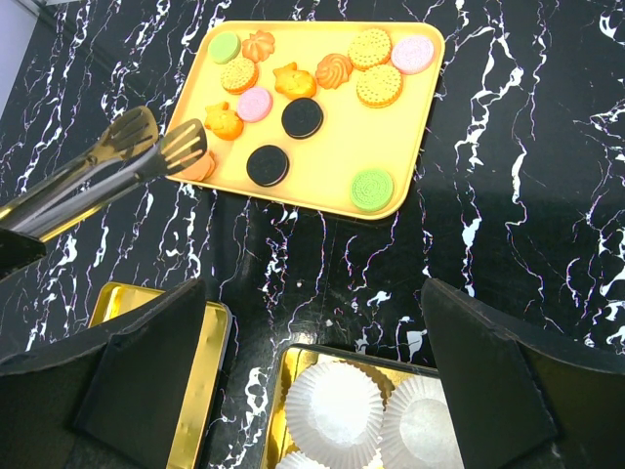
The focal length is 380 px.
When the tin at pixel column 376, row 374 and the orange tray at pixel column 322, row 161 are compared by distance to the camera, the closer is the tin.
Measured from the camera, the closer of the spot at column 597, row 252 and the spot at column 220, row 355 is the spot at column 597, row 252.
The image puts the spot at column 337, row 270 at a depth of 37.6 centimeters.
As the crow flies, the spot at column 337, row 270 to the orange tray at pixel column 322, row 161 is 11.8 centimeters.
